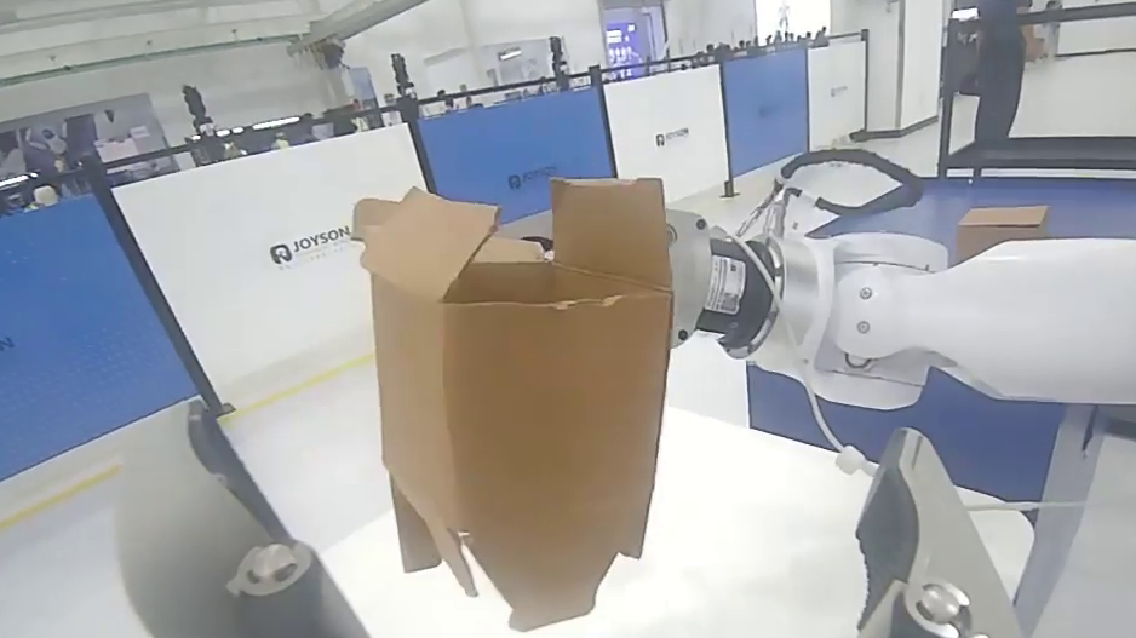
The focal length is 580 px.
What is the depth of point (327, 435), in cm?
248.9
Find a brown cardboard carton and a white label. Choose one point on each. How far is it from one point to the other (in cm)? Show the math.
Brown cardboard carton: pixel (982, 226), depth ≈ 62.3 cm
White label: pixel (723, 293), depth ≈ 30.8 cm
Gap in the image plane ≈ 37.7 cm
Depth gap = 62.3 − 30.8 = 31.5 cm
Distance = √(gap in the image plane² + depth gap²) = √(37.7² + 31.5²) = 49.1 cm
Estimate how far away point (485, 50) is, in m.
5.70
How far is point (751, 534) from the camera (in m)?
0.57
